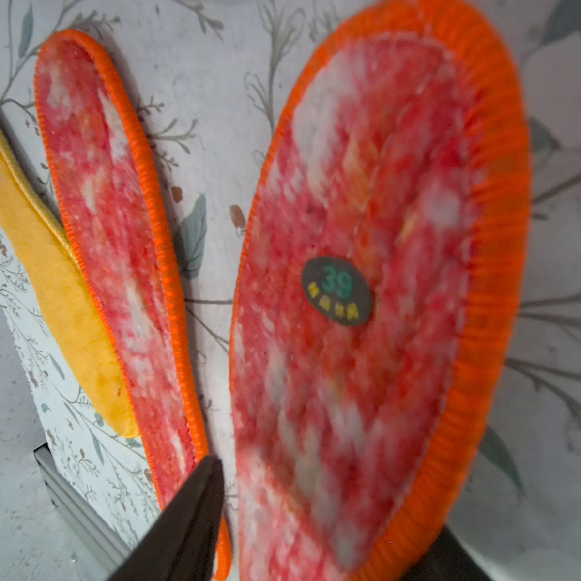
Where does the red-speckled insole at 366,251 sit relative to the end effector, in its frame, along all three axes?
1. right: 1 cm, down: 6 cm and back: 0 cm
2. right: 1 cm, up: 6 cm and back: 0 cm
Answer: 2. right: 1 cm, up: 6 cm and back: 0 cm
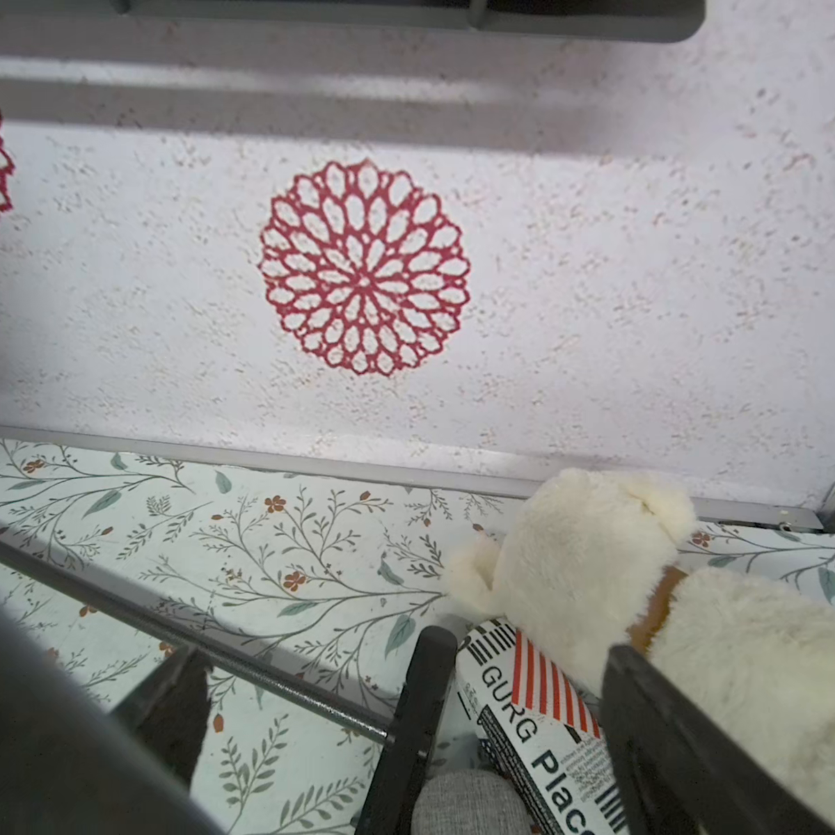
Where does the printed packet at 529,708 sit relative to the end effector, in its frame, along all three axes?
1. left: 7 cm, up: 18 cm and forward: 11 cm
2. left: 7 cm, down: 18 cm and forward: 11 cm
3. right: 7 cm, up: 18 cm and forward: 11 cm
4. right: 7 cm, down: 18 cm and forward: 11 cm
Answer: 4. right: 7 cm, down: 18 cm and forward: 11 cm
